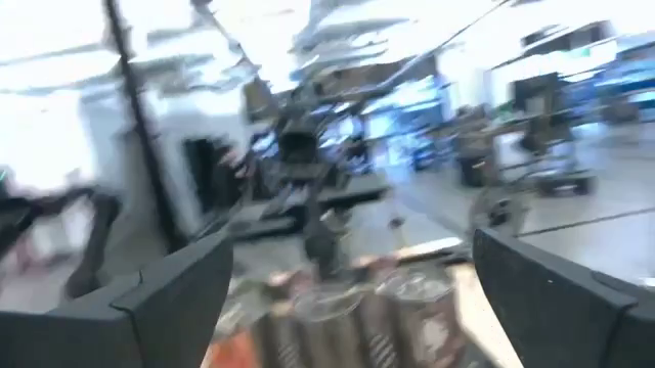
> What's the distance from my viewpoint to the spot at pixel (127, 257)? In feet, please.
6.5 ft
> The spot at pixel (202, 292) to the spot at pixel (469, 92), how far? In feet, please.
17.5 ft
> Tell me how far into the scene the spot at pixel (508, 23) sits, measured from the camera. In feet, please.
14.6 ft
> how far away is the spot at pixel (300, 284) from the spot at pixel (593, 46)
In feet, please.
18.4 ft
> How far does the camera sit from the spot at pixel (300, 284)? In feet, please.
1.4 ft
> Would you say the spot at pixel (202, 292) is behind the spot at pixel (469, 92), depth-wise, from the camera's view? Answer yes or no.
no
